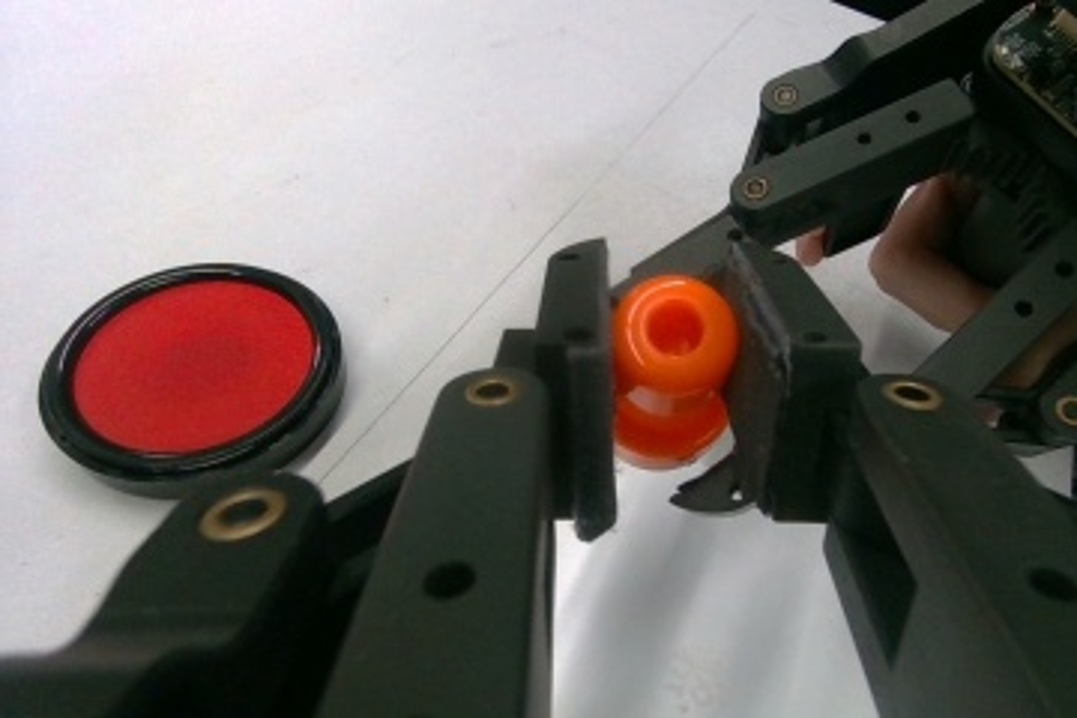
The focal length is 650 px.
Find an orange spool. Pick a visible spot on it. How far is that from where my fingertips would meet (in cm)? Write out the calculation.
Where the fingertips would meet: at (651, 331), depth ≈ 10.8 cm
Orange spool: at (677, 339), depth ≈ 10.6 cm
Ahead = object depth − fingertip depth = 10.6 − 10.8 = -0.2 cm
Right of the fingertips ≈ 0.4 cm
Down from the fingertips ≈ 0.1 cm
Distance = √(ahead² + right² + down²) = √((-0.2)² + 0.4² + 0.1²) = 0.5 cm
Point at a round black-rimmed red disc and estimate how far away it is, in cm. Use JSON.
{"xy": [192, 381], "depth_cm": 16.5}
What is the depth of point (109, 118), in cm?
23.0
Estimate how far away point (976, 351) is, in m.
0.12
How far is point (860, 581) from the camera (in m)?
0.08
